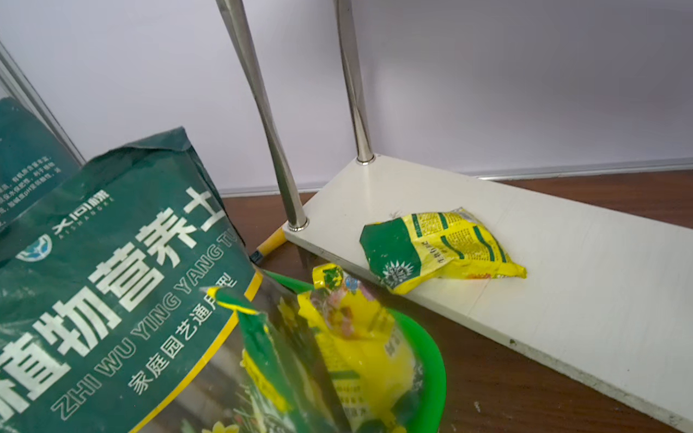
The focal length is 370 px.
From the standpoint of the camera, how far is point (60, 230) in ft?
0.701

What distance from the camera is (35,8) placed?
0.550 meters

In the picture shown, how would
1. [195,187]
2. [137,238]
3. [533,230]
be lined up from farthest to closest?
[533,230]
[195,187]
[137,238]

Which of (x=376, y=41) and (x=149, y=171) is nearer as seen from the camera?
(x=149, y=171)

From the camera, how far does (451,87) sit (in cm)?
55.0

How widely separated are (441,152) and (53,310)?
0.548 metres

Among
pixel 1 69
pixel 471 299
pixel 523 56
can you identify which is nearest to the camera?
pixel 471 299

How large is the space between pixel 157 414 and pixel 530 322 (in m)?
0.316

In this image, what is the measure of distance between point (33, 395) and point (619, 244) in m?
0.503

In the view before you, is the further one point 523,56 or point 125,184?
point 523,56

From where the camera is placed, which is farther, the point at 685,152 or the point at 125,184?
the point at 685,152

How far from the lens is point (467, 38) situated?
50.9 centimetres

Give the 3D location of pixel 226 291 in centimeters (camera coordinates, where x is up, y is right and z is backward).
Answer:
(-5.1, -8.8, -25.5)

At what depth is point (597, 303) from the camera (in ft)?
1.160

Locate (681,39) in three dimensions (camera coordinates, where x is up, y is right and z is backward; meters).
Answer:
(0.187, 0.381, -0.481)

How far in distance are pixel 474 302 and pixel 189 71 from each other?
0.509m

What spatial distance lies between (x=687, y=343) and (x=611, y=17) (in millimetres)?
348

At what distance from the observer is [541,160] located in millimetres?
598

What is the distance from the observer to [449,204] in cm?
48.8

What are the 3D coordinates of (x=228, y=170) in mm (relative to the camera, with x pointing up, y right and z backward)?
(76, -219, -660)

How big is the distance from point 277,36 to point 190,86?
171mm

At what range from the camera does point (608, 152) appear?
1.887 feet

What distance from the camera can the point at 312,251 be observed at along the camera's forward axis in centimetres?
48.9
